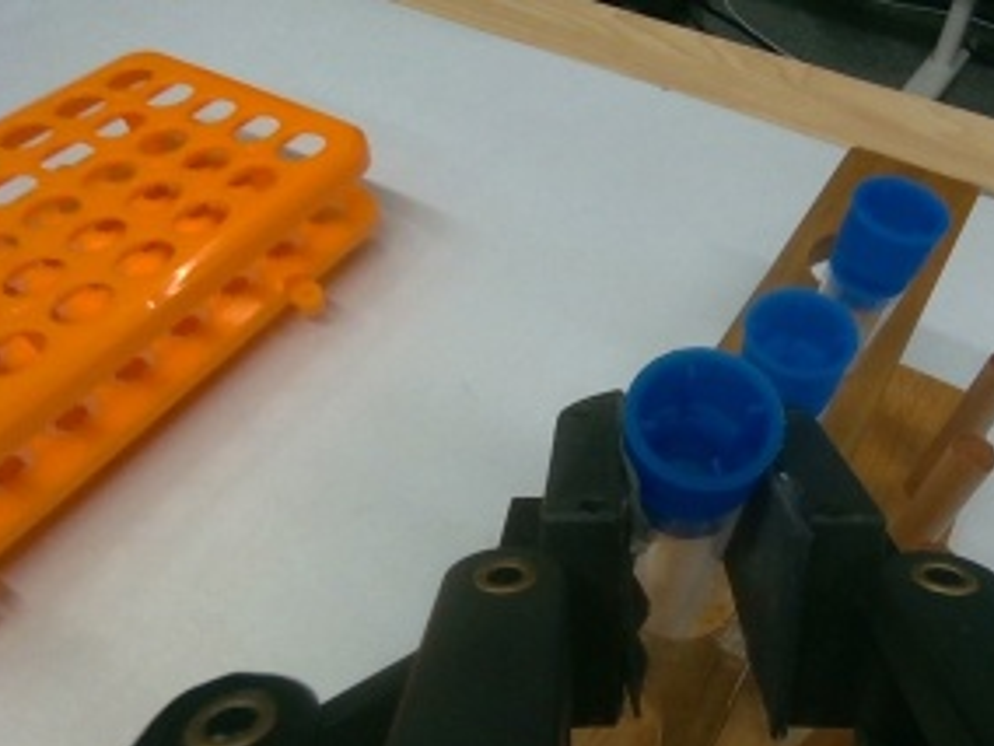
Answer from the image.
deeper object, the blue cap seen at (705, 418) vs the orange rack: The orange rack.
estimated width of the blue cap seen at (705, 418): 0.7 inches.
the orange rack seen at (96, 239) / the blue cap seen at (705, 418) distance: 9.5 inches.
